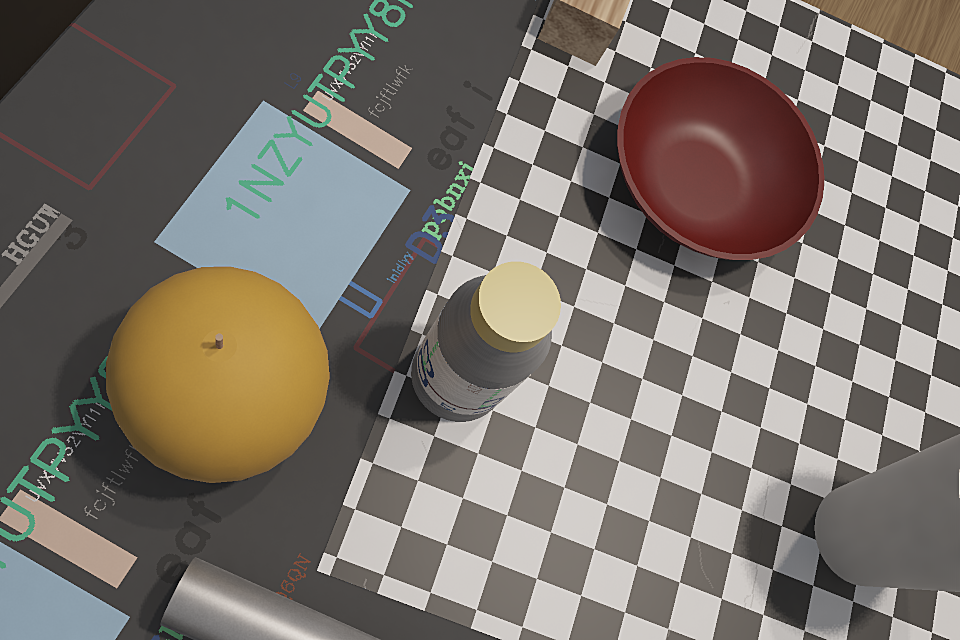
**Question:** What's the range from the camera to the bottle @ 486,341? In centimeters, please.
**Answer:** 35 cm

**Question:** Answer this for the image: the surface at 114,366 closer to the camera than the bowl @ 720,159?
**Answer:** Yes

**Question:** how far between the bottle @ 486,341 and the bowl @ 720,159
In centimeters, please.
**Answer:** 21 cm

